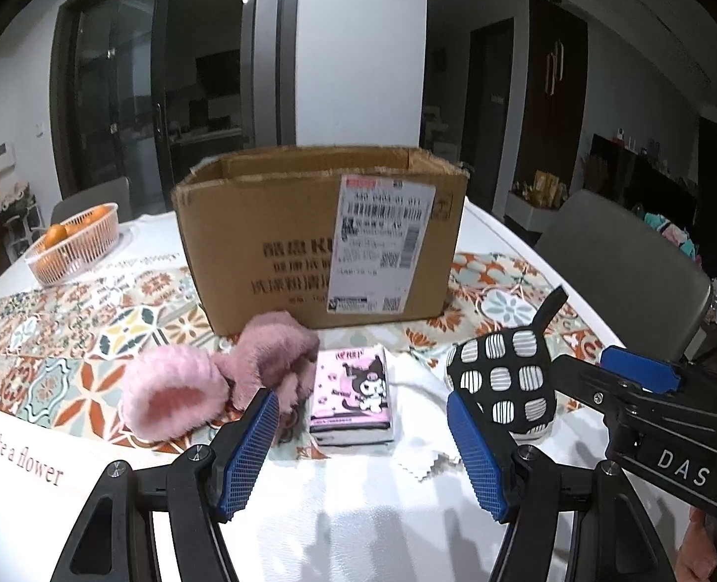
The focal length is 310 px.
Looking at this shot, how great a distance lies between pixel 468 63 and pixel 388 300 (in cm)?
367.6

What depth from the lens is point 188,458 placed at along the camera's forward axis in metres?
0.067

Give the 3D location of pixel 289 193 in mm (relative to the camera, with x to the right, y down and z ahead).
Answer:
(-49, -70, 207)

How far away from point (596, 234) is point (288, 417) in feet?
1.746

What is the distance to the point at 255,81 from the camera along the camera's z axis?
1.254 metres

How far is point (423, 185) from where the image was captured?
220mm

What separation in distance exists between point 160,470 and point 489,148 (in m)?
3.267

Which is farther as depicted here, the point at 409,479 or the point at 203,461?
the point at 409,479

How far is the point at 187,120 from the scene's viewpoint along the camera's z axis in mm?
2922

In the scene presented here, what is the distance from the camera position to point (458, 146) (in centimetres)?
320.5

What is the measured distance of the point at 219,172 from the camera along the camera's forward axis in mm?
305

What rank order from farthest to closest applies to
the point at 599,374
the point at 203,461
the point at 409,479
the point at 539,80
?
the point at 539,80, the point at 409,479, the point at 599,374, the point at 203,461

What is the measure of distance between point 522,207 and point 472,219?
188.8 cm

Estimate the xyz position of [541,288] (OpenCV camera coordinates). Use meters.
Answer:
(0.254, -0.008, 0.369)

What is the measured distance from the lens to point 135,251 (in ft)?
1.497

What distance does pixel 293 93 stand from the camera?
1.163 meters

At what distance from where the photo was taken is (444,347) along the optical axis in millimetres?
273

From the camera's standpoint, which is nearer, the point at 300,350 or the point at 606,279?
the point at 300,350

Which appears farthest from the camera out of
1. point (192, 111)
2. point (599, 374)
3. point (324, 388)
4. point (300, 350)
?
point (192, 111)

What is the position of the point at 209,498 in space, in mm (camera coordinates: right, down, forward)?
(-39, 52, 58)

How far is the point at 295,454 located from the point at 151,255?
0.441 meters

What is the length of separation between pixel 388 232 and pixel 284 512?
0.710 feet

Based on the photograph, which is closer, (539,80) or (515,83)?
(539,80)
